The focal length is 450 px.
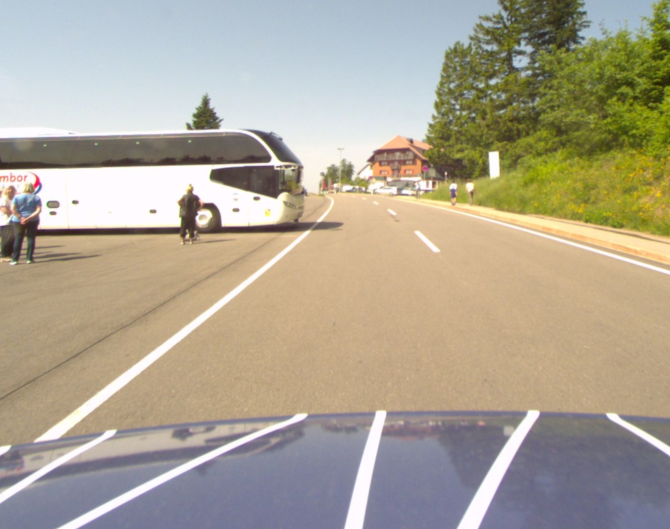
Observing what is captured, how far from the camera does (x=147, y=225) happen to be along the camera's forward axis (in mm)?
15227

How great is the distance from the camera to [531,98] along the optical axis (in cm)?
3963

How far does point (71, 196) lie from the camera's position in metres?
15.4

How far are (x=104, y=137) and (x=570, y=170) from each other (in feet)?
66.2

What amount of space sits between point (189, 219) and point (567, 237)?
10.1 meters

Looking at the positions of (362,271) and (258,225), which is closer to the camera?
(362,271)

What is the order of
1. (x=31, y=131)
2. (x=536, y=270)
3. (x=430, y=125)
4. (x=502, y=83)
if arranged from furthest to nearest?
1. (x=430, y=125)
2. (x=502, y=83)
3. (x=31, y=131)
4. (x=536, y=270)

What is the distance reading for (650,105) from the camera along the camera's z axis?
56.5 feet

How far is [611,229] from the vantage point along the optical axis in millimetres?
13411

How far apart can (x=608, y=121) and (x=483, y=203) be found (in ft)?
34.3

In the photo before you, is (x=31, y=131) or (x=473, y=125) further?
(x=473, y=125)

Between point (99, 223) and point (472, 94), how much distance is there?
156ft

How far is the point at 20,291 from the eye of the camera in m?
8.31

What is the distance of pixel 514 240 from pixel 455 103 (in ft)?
148

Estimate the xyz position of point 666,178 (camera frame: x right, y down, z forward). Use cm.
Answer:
(1089, -272, 1345)

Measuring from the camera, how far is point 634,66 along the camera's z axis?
1723 centimetres

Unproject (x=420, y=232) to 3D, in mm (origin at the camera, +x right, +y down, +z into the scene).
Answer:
(2810, -1048, 14323)

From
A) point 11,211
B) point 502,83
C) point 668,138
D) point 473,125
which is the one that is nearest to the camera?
point 11,211

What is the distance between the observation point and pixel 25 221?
33.2 ft

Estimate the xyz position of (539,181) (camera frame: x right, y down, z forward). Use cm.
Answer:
(1079, -429, 2235)

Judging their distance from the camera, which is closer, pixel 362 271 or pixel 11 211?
pixel 362 271

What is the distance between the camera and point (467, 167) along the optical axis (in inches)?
2081

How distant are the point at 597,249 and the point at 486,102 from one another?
37.7m
